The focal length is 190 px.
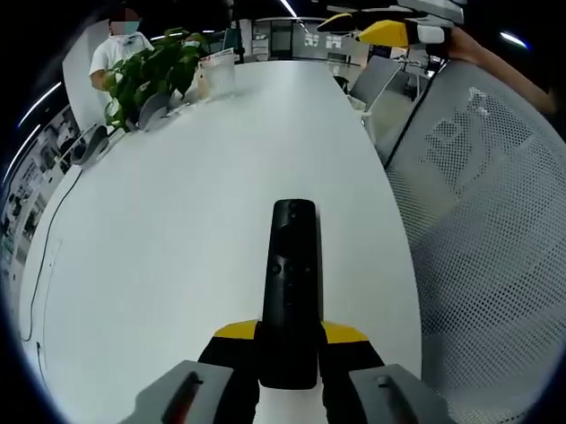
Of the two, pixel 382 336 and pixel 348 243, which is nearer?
pixel 382 336

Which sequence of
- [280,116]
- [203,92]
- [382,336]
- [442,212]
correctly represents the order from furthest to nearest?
[203,92] > [280,116] > [442,212] > [382,336]

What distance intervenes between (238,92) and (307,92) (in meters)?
0.195

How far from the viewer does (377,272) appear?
14.0cm

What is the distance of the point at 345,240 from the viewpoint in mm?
161

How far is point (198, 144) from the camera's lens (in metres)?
0.277

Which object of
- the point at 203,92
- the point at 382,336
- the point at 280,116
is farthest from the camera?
the point at 203,92

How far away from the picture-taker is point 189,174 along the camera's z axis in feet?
0.752

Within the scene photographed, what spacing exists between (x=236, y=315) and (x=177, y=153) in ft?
0.872

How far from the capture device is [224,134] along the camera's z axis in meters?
0.288

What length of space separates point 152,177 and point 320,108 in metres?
0.342

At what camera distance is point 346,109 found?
355 millimetres

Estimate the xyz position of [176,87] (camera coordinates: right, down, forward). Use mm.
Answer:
(-323, -383, 412)

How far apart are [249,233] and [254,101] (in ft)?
1.174

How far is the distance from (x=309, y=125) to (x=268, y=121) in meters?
0.073

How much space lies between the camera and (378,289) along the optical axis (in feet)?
0.431

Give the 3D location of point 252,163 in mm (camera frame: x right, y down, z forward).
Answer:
(-39, -61, 232)

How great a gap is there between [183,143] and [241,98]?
0.744 ft

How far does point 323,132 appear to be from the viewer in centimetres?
28.2

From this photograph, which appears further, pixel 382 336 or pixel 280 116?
pixel 280 116

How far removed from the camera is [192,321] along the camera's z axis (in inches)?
4.72

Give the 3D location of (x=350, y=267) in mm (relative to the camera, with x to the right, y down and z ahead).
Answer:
(56, 45, 145)

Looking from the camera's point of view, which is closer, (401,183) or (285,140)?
(401,183)
